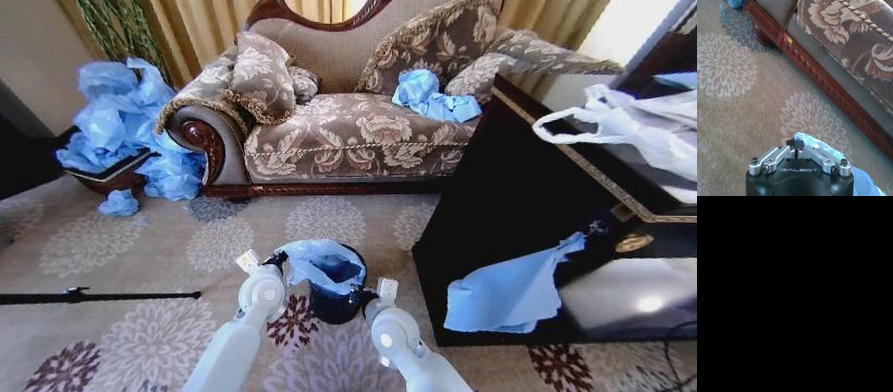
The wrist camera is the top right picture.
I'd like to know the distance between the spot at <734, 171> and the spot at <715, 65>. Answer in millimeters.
Going straight from the spot at <734, 171> to the spot at <715, 65> covers 379 mm.

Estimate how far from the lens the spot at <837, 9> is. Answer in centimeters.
The range from the camera to the spot at <837, 9> is 53 cm.

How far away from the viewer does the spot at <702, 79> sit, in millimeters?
The distance from the camera to the spot at <702, 79> is 532 mm.

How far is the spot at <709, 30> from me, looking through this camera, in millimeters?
The spot at <709, 30> has a depth from the camera of 680 mm.

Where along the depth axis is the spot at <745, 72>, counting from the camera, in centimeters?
From the lens, the spot at <745, 72> is about 67 cm away.

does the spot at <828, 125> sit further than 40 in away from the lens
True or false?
false

